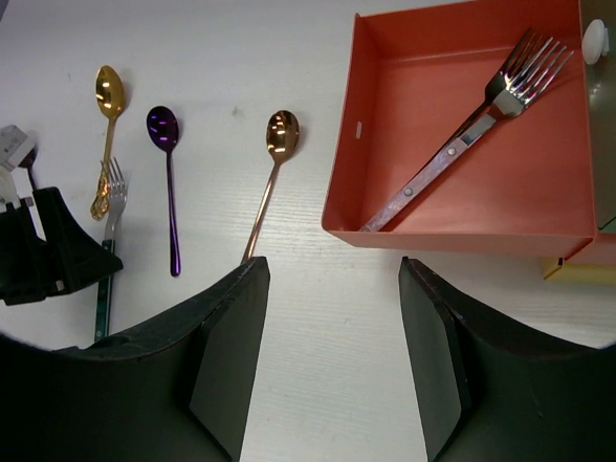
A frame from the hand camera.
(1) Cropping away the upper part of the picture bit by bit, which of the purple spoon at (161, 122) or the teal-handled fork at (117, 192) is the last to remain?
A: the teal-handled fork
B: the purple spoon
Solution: A: the teal-handled fork
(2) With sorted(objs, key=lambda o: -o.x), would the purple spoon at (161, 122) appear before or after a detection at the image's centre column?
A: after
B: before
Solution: A: after
